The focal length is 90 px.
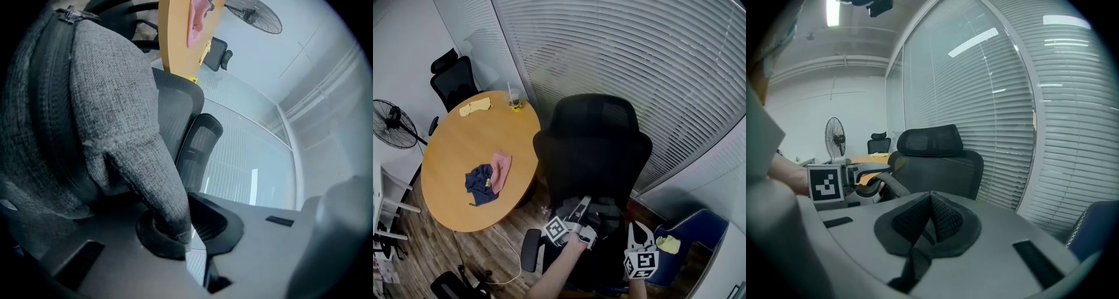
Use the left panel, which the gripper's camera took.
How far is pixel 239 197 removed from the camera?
48.4cm

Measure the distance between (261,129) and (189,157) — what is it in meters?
0.913

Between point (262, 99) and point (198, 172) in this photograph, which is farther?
point (262, 99)

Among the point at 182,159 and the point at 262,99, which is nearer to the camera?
the point at 182,159

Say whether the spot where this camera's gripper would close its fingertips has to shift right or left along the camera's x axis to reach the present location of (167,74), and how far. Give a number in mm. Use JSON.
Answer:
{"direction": "left", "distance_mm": 65}

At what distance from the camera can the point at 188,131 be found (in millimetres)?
326

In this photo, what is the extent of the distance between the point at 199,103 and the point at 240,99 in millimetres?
904

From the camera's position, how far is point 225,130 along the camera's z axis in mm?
646

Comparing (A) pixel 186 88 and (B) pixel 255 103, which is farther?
(B) pixel 255 103

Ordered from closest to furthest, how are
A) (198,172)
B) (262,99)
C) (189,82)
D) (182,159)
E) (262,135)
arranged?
(189,82)
(182,159)
(198,172)
(262,135)
(262,99)

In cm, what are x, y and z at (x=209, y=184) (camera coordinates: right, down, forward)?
(13.3, 21.0, 48.3)

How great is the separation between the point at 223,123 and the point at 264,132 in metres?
0.536

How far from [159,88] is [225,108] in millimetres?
689

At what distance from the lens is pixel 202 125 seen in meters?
0.321

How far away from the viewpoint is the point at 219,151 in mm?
571

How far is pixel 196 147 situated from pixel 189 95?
0.664 ft

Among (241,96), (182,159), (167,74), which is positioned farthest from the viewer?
(241,96)

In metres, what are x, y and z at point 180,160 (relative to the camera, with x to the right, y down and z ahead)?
(-0.025, 0.045, 0.345)

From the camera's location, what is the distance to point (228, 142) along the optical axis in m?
0.613

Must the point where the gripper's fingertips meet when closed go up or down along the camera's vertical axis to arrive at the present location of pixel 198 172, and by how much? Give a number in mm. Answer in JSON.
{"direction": "down", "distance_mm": 55}

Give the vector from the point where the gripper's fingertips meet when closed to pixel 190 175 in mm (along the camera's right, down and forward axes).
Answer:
(10, 63, 263)

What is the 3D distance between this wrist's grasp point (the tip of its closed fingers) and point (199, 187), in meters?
0.326

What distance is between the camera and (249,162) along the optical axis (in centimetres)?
59.4

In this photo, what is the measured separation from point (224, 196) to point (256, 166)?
385 millimetres

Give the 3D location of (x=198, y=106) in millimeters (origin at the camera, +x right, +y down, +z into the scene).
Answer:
(47, -161, 319)

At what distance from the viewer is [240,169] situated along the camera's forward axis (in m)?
0.557

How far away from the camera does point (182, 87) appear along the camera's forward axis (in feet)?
0.869
